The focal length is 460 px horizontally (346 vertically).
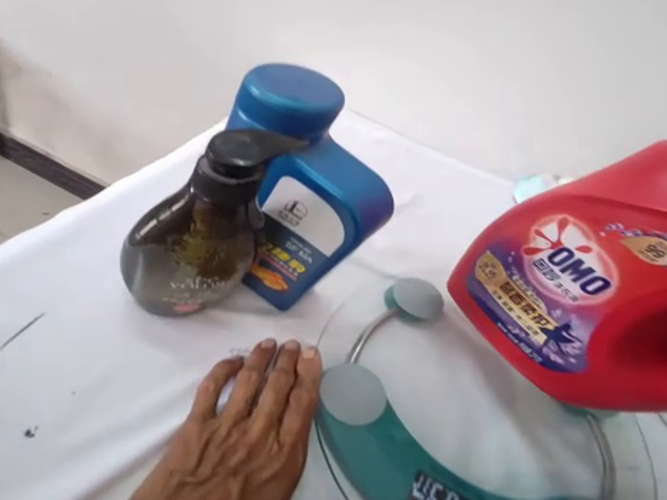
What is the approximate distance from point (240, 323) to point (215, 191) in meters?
0.184

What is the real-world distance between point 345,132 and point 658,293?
0.431 meters

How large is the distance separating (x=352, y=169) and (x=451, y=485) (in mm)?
279

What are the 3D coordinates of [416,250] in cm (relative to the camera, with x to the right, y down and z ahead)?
(8.4, -0.3, 49.1)

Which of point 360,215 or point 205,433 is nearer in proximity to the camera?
point 360,215

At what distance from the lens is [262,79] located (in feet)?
0.739

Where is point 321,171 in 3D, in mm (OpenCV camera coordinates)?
(-7, -60, 257)

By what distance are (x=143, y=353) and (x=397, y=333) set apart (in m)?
0.203

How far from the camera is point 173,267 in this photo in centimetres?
25.7

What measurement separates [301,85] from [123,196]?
246 millimetres

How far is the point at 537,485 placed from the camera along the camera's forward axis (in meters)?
0.385

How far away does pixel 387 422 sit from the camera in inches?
13.78

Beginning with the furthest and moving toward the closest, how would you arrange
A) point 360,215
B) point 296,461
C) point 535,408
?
point 535,408
point 296,461
point 360,215

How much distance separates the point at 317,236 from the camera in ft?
0.945

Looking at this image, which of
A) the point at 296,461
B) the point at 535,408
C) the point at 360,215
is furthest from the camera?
the point at 535,408

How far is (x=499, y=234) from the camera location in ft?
1.098

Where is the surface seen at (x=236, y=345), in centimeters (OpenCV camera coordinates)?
(-7.4, 9.1, 35.9)

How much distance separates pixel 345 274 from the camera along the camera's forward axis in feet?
1.408

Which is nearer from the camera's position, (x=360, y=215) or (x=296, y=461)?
(x=360, y=215)

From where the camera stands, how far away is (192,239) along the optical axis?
0.789ft

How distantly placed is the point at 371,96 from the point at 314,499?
0.596m

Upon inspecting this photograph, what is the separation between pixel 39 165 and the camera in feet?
3.686
